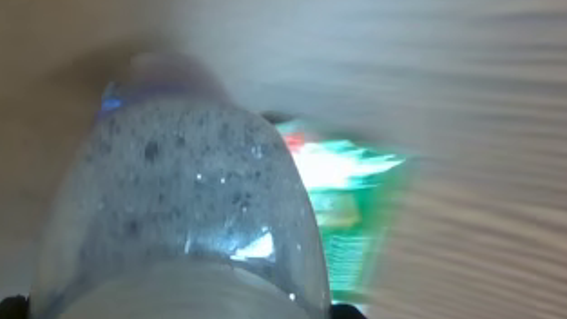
[request] Of the spot at pixel (129, 51) and the spot at pixel (520, 222), is the latter farther from the camera? Return JSON.
[reply] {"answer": true}
[request] Tell me the distance from the viewpoint to the spot at pixel (26, 104). (in cm) Return JSON.
[reply] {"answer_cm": 22.4}
[request] Depth estimate for the spot at pixel (13, 234), please. (in cm) Return JSON.
[reply] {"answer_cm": 23.4}
